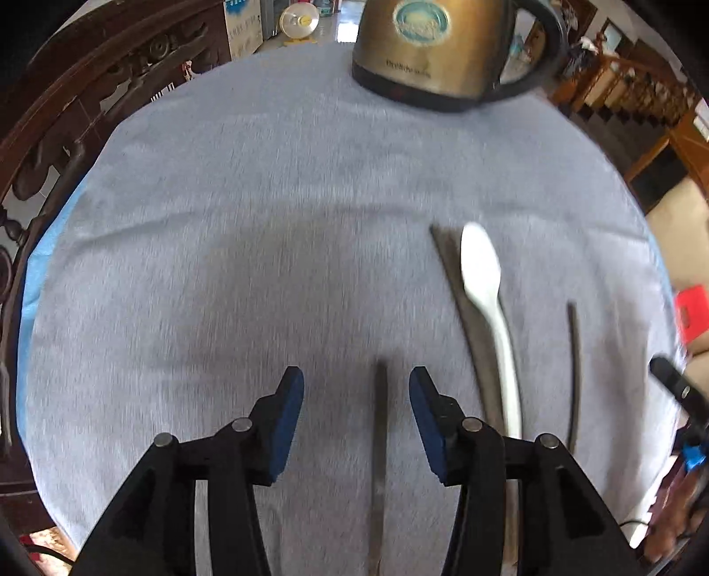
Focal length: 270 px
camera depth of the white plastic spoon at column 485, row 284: 0.15 meters
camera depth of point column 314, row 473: 0.12 meters
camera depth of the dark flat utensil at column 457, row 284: 0.16 meters
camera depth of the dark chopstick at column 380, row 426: 0.13 meters
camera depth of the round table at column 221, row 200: 0.16 meters
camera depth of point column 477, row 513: 0.04 meters
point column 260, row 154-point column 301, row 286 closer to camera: Point column 301, row 286
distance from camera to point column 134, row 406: 0.11 meters
